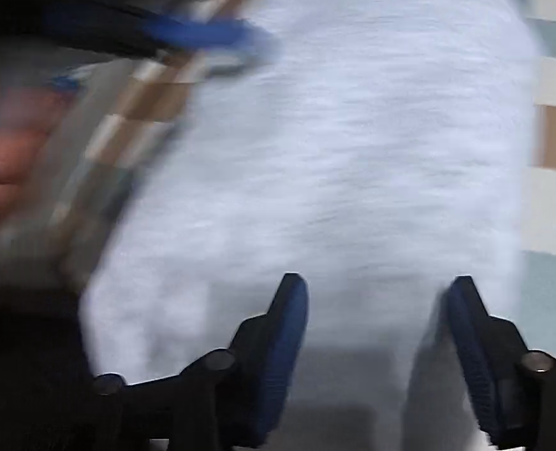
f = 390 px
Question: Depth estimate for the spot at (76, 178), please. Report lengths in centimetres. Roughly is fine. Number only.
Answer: 44

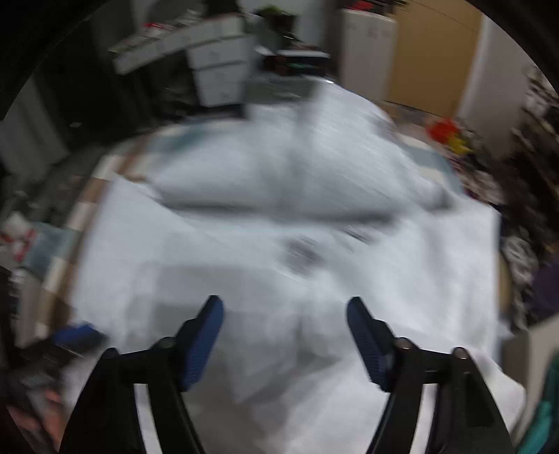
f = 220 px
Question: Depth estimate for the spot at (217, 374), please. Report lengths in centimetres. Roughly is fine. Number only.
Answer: 16

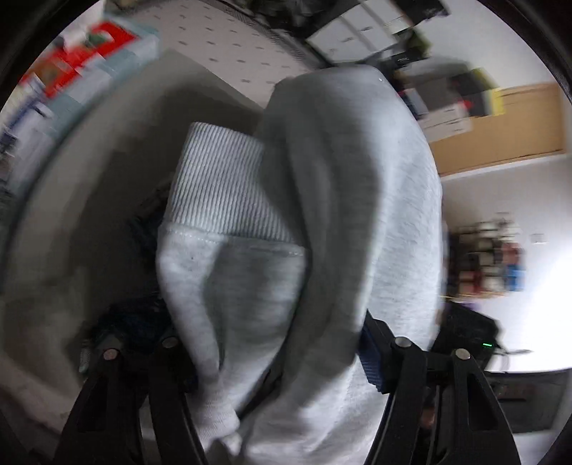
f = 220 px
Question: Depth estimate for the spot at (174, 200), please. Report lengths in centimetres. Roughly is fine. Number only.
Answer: 9

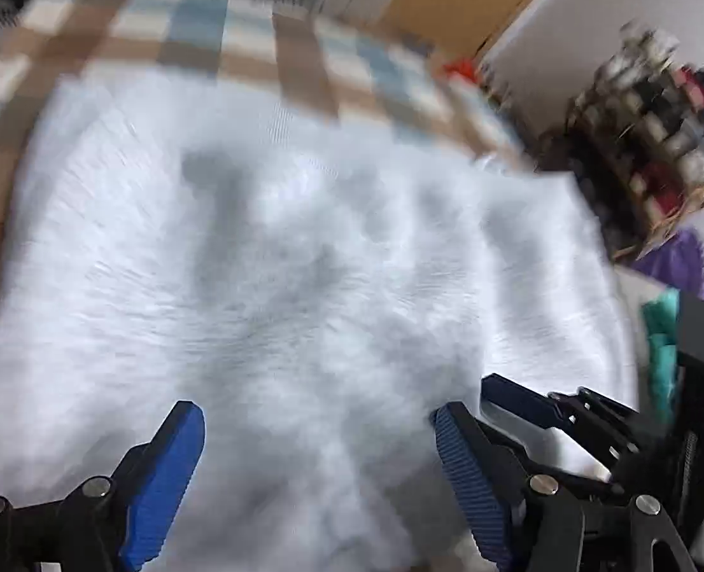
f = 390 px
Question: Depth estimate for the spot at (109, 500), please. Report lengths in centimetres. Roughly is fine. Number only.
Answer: 6

